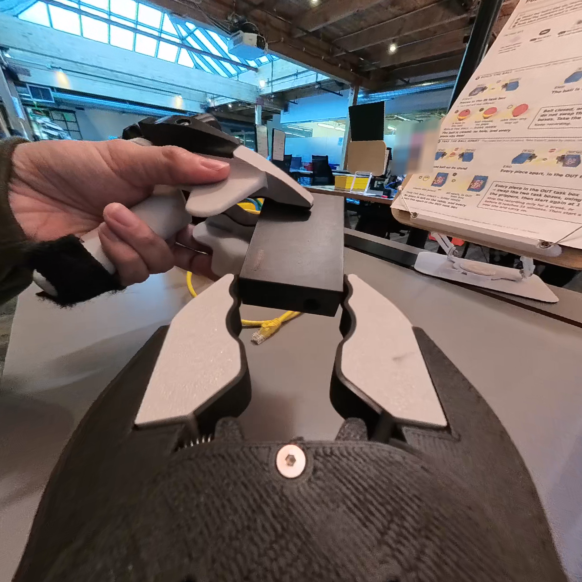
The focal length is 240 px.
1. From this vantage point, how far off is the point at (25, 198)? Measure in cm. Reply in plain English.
In this image, the depth of the point at (25, 198) is roughly 13 centimeters.
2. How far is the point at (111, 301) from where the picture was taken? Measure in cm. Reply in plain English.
The range from the camera to the point at (111, 301) is 32 centimeters.
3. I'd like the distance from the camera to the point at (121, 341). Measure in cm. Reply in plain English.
The camera sees the point at (121, 341) at a depth of 25 centimeters.
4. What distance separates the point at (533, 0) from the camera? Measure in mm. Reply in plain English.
The point at (533, 0) is at a depth of 435 millimeters.
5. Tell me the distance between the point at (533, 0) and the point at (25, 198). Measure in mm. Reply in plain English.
The point at (25, 198) lies at a distance from the point at (533, 0) of about 802 millimeters.
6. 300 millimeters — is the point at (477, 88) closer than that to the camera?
no
